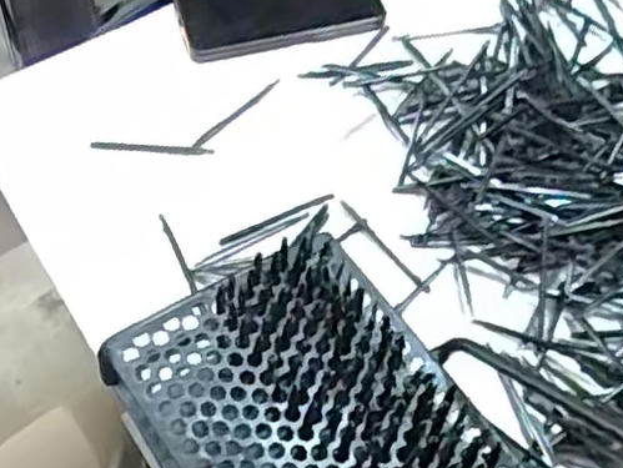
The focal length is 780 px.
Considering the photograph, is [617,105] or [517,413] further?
[617,105]

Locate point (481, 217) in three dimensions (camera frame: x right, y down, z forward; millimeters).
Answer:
(118, -10, 549)

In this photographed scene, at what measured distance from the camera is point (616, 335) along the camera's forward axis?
0.506 metres

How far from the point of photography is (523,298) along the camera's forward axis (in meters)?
0.521

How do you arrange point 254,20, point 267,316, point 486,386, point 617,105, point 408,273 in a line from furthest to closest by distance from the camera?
point 254,20
point 617,105
point 408,273
point 486,386
point 267,316

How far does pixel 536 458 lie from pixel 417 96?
0.958 ft

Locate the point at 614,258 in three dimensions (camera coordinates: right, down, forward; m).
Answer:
(0.202, 0.018, 0.525)

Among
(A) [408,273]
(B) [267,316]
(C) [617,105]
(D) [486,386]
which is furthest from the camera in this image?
(C) [617,105]

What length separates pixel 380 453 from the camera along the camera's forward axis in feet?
1.226

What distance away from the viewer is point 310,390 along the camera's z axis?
0.387 metres

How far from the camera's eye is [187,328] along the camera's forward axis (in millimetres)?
403

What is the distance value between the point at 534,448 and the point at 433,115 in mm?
265

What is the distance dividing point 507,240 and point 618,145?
106 mm

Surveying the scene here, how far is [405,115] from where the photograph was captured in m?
0.607

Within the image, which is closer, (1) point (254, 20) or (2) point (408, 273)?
(2) point (408, 273)

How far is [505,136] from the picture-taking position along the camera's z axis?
58.6cm

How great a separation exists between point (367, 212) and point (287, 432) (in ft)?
0.725

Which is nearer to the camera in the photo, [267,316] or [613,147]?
[267,316]

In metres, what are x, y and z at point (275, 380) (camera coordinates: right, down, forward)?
(-0.018, 0.075, 0.390)

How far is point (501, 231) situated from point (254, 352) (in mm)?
223

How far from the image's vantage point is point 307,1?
673 mm

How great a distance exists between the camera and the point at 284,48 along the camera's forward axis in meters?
0.649

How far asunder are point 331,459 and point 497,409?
13.9cm
